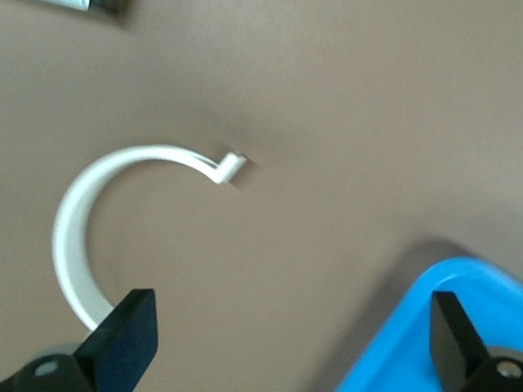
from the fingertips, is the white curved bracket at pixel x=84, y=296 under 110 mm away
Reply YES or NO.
NO
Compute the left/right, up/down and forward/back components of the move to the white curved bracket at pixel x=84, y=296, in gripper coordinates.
left by 182 mm / down by 82 mm / forward by 202 mm
